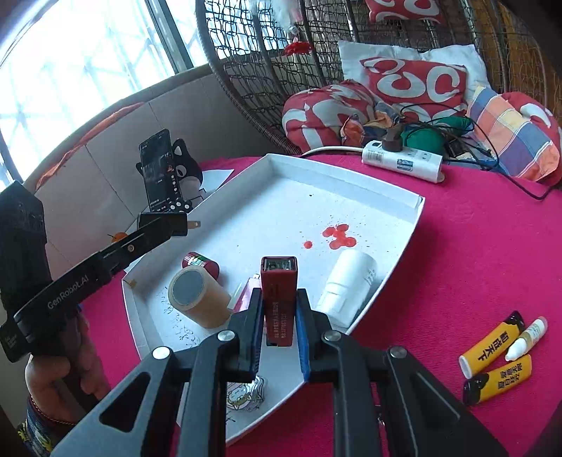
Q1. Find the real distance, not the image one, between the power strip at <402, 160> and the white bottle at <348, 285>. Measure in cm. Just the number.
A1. 21.5

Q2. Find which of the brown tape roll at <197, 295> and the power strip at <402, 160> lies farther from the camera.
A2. power strip

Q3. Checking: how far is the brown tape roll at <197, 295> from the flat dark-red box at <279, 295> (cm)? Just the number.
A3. 10.5

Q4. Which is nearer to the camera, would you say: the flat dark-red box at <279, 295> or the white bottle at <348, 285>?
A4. flat dark-red box

